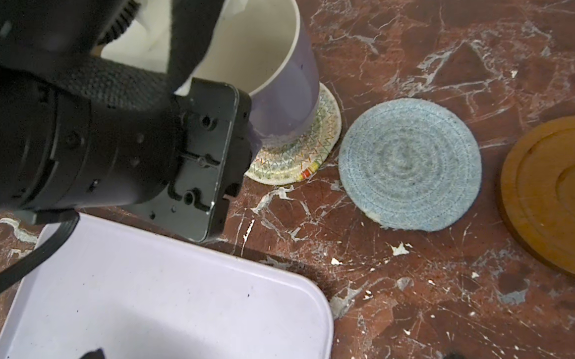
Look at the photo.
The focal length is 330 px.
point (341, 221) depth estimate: 28.2 centimeters
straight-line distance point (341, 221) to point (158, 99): 18.7 centimeters
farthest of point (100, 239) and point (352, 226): Point (100, 239)
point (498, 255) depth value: 25.0 centimeters
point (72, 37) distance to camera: 7.1 centimeters
